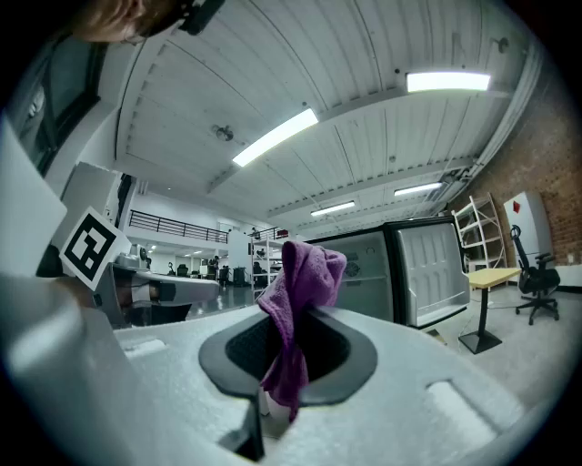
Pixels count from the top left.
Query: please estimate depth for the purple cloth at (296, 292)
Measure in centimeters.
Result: 8.8 centimeters
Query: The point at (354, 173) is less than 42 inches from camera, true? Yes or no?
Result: No
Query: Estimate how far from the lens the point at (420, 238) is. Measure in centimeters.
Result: 43.6 centimeters
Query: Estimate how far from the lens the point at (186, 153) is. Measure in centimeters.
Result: 165.2 centimeters
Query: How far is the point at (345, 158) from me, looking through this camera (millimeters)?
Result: 2161 millimeters
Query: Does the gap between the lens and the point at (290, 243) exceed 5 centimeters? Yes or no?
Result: Yes
